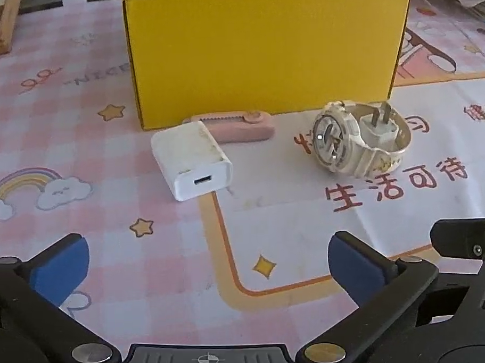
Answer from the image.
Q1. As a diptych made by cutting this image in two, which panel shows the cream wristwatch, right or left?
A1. Right.

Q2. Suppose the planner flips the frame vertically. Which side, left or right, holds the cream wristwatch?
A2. Right.

